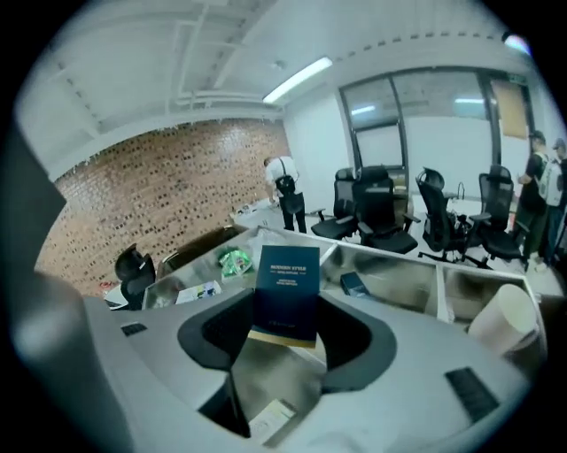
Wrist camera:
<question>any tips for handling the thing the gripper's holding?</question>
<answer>Keep a steady, even grip on its sides and don't squeeze hard enough to dent or crease it.</answer>
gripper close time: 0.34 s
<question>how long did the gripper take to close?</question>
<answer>0.34 s</answer>
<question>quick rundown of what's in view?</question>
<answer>A gripper holding a dark blue box or booklet, bins with a few items, black office chairs, a brick wall and some people.</answer>
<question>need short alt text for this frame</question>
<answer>Wrist-camera view of a gripper over sorting bins in an office</answer>
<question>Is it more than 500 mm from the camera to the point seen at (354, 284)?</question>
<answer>No</answer>
